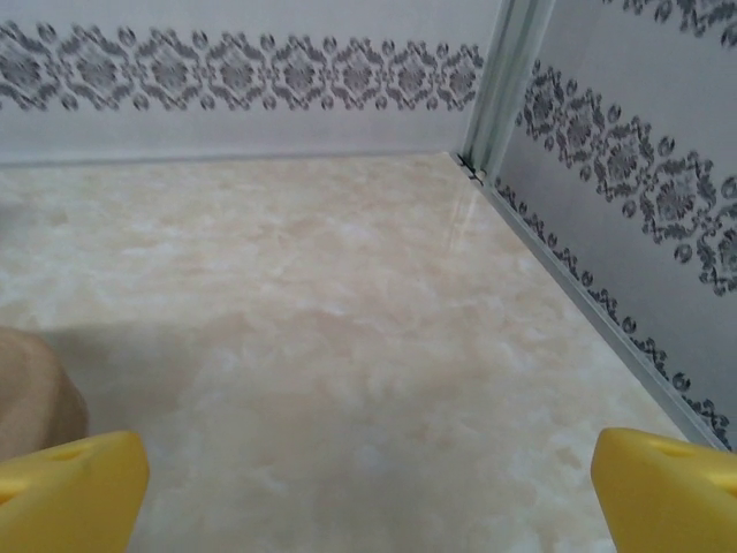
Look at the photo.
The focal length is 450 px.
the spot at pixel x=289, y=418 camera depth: 24.3 centimeters.
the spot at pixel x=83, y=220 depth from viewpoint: 34.9 centimeters.
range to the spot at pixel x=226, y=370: 26.2 centimeters.
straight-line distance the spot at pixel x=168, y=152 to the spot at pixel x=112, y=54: 9.7 centimeters.
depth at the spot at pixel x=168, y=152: 45.9 centimeters.
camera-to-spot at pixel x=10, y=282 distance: 29.3 centimeters.
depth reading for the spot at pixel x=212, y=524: 20.0 centimeters.
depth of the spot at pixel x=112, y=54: 39.1 centimeters.
